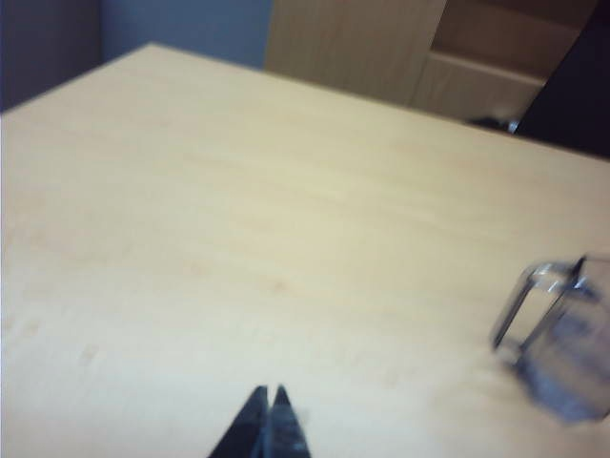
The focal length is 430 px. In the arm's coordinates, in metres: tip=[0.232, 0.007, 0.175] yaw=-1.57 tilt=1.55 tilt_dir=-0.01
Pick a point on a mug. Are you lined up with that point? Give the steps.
Mug: at (562, 362)
Spot straight below the gripper: below the image
Error right in the image: about 0.203 m
Error up in the image: about 0.147 m
Image right, in the arm's axes = (cos(yaw), sin(yaw)) = (cos(-1.57), sin(-1.57)) = (0.001, -1.000)
Image up, in the arm's axes = (-sin(yaw), cos(yaw)) = (1.000, 0.001)
Move = error right * image right + error up * image up = 0.203 * (0.001, -1.000) + 0.147 * (1.000, 0.001) = (0.147, -0.203) m
New position = tip + move = (0.232, 0.007) + (0.147, -0.203) = (0.379, -0.196) m
Length of the move = sqrt(0.147^2 + (-0.203)^2) = 0.251 m
Lined up (within 0.02 m)? 0.251 >= 0.02, so no
